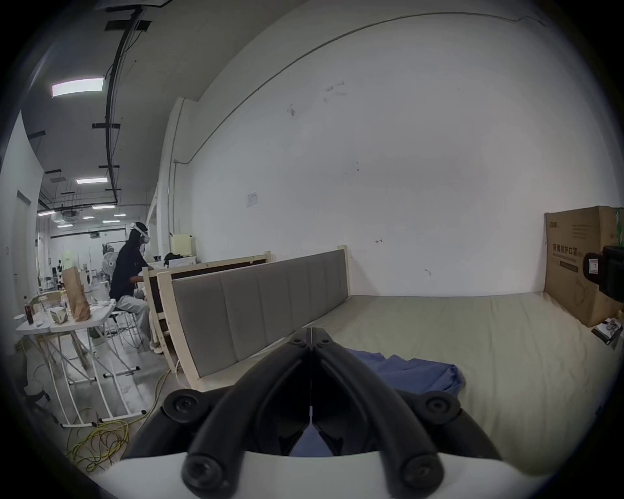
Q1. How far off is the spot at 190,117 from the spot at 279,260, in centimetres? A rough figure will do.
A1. approx. 486 centimetres

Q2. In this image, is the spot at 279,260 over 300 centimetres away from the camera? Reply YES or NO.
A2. NO

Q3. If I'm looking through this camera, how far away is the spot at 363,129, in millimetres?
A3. approx. 1210 millimetres

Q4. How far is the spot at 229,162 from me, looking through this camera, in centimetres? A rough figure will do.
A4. approx. 232 centimetres

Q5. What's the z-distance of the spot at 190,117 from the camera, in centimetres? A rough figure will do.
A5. approx. 333 centimetres

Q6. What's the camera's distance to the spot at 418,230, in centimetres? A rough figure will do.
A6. approx. 108 centimetres

